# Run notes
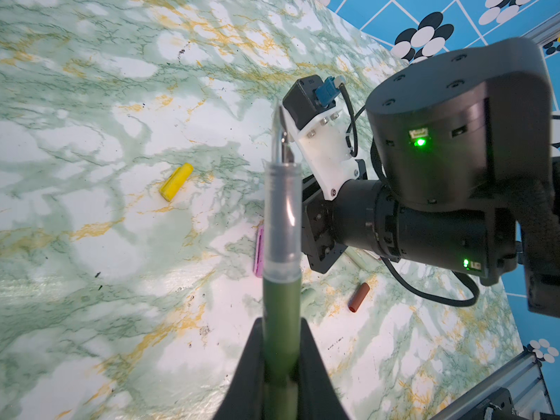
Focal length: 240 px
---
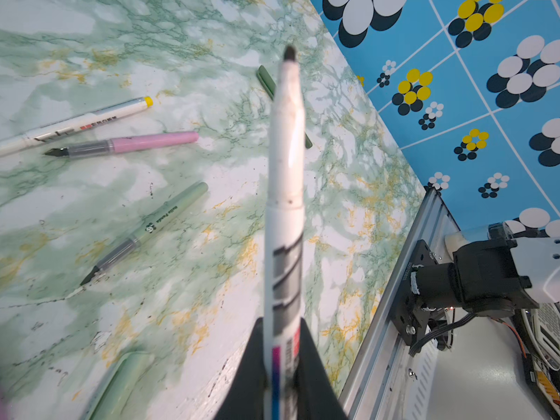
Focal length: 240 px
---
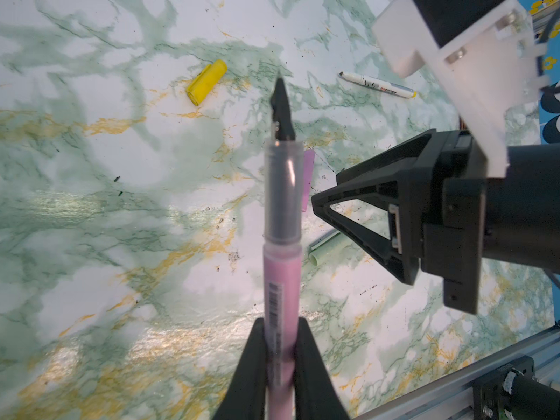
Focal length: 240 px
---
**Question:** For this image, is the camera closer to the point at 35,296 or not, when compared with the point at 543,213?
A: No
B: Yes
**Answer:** A: No

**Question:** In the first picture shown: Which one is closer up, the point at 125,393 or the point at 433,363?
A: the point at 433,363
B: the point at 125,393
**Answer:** B: the point at 125,393

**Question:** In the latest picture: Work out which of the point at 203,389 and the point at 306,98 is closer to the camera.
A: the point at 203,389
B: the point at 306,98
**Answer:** A: the point at 203,389

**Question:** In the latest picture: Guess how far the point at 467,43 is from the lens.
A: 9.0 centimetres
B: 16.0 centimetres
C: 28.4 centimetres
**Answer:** A: 9.0 centimetres

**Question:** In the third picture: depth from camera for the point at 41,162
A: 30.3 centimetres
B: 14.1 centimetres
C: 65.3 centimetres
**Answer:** B: 14.1 centimetres

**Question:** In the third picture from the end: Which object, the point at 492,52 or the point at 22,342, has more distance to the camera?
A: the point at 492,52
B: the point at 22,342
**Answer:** B: the point at 22,342

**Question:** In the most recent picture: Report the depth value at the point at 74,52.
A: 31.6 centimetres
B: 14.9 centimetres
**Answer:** B: 14.9 centimetres

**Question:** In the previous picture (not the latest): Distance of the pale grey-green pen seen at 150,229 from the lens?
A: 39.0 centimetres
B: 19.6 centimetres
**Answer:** B: 19.6 centimetres

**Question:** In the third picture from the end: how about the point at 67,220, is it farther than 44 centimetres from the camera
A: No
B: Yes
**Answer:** A: No

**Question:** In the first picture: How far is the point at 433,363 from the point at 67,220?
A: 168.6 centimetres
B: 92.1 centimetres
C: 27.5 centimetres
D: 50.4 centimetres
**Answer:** D: 50.4 centimetres

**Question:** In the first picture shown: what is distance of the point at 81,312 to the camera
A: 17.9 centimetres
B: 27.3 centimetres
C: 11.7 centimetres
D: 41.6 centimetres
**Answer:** A: 17.9 centimetres

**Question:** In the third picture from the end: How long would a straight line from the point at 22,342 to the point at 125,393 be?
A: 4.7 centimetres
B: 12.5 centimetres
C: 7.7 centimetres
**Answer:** C: 7.7 centimetres

